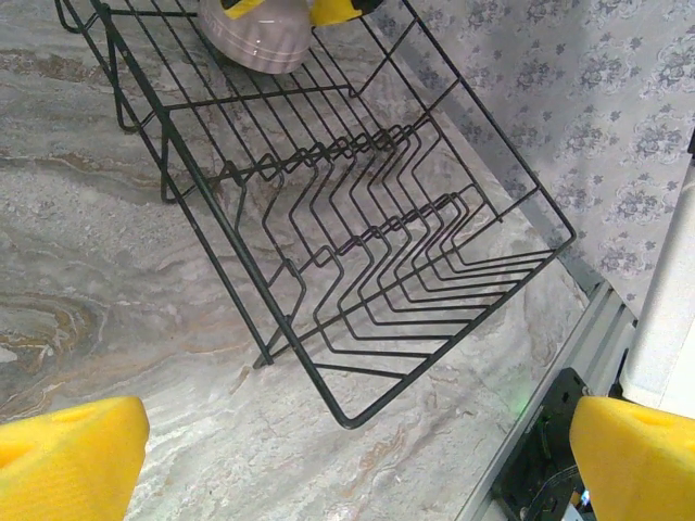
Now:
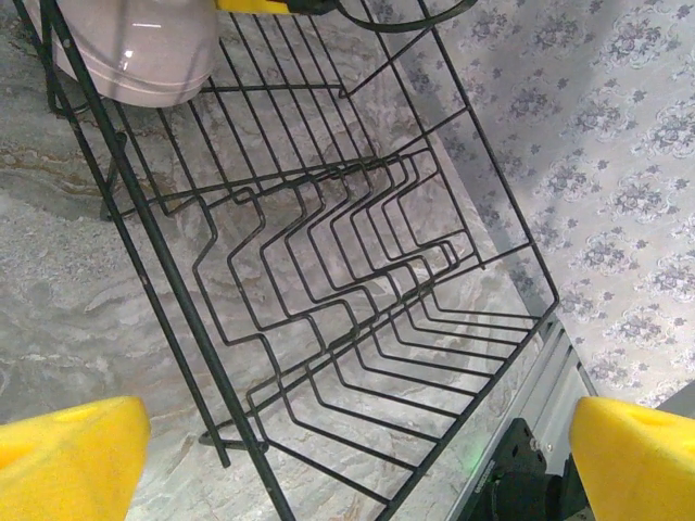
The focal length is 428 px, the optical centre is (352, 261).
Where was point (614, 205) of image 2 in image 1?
[635, 153]
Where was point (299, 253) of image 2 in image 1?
[327, 224]
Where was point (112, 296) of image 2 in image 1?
[175, 259]
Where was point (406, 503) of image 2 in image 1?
[452, 437]
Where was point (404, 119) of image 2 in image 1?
[414, 110]
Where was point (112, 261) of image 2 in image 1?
[173, 233]
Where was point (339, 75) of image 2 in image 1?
[347, 78]
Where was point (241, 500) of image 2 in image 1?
[294, 420]
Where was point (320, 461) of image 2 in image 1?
[363, 395]
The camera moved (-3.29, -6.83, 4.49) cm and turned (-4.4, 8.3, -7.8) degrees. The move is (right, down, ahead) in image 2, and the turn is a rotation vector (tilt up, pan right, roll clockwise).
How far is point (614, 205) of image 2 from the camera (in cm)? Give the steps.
Same point in image 1: (635, 153)
Lens distortion: small
Corrected for the turn = (635, 153) rotated by (4.4, -8.3, 7.8) degrees = (570, 161)
Parallax in x = 570 - 614 = -44 px
Pixels from centre = 570 - 352 = 218 px
Depth = (focal length * move right - pixels from centre * move ahead) / parallax = (428 * (-3.29) - 218 * 4.49) / (-44) = (-1408.12 - 978.82) / (-44) = -2386.94 / (-44) = 54.2 cm
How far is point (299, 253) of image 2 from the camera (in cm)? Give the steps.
Same point in image 1: (327, 224)
Lens distortion: small
Corrected for the turn = (327, 224) rotated by (4.4, -8.3, 7.8) degrees = (271, 182)
Parallax in y = 182 - 253 = -71 px
Pixels from centre = 182 - 261 = -79 px
Depth = (focal length * move down - pixels from centre * move ahead) / parallax = (428 * (-6.83) - (-79) * 4.49) / (-71) = (-2923.24 - (-354.71)) / (-71) = -2568.53 / (-71) = 36.2 cm
